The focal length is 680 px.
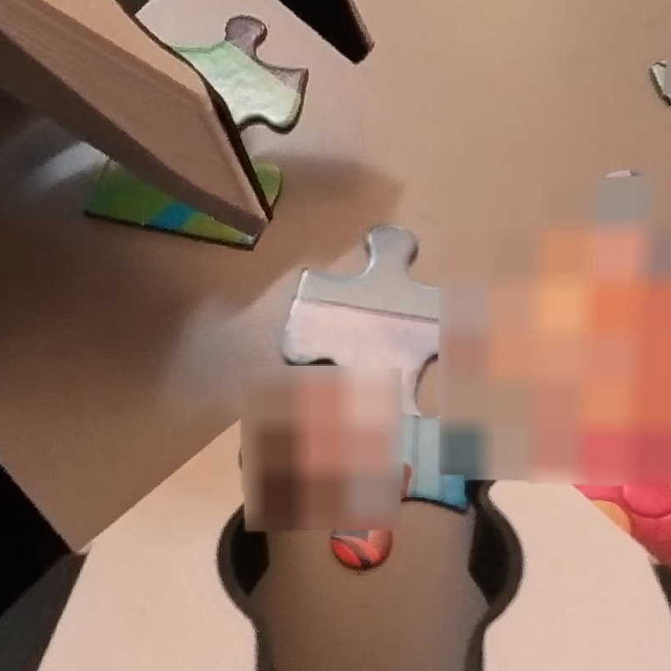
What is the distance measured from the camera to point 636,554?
0.284ft

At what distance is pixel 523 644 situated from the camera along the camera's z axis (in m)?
0.072

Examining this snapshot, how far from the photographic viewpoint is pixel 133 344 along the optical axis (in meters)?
0.171

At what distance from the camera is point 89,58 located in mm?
122

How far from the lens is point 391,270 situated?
176 mm

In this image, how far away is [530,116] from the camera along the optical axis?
19.7cm

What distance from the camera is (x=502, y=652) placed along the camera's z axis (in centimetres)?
7.1

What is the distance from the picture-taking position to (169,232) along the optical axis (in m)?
0.185
